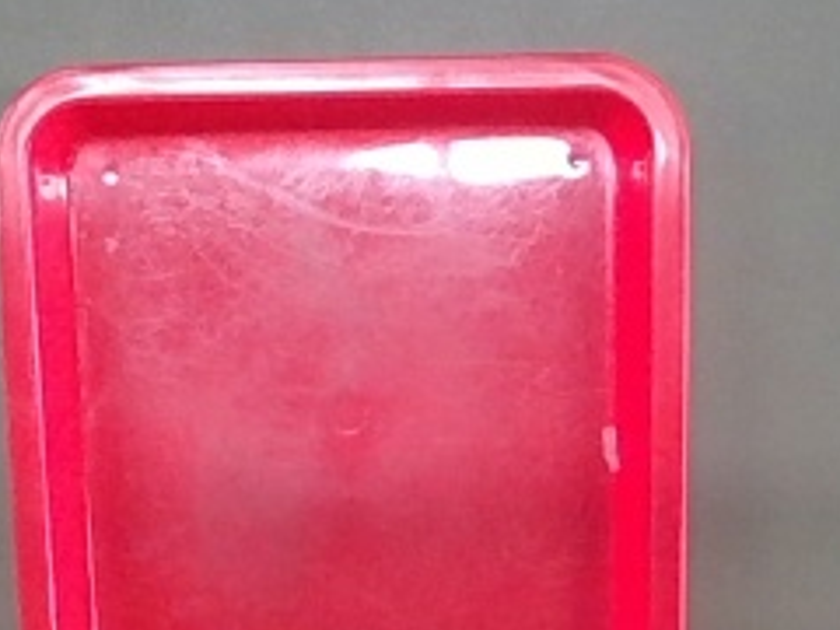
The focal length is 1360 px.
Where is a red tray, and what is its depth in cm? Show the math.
Position in the image: (348, 316)
Edges: (10, 483), (682, 469)
Span in pixels = √((682 - 10)² + (483 - 469)²) = 672 px
Real span ≈ 26.7 cm
Depth = focal length × real span / span in pixels = 1360 × 26.7 / 672 = 54.0 cm
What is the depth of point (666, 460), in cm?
54.0
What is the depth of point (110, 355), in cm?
55.6
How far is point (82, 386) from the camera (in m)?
0.557
